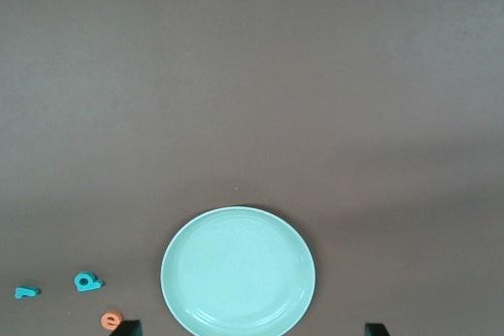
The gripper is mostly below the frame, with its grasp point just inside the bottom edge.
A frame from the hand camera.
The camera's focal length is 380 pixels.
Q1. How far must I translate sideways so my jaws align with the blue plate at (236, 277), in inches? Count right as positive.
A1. -1.8

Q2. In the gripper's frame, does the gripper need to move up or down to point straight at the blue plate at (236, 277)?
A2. down

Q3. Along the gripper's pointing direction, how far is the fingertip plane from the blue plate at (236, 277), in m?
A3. 0.338

